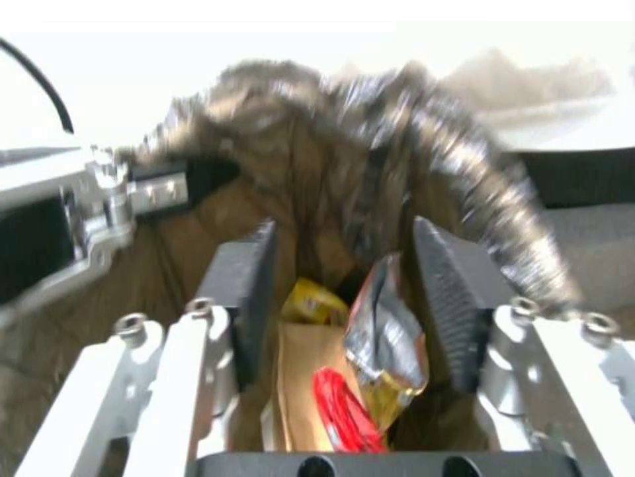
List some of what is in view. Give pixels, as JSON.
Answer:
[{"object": "tan paper bag", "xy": [305, 371]}]

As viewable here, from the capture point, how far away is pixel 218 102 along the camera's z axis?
0.156m

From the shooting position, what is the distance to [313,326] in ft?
0.884

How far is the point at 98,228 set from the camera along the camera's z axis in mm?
130

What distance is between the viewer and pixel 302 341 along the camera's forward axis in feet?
0.881

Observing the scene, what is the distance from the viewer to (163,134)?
148mm
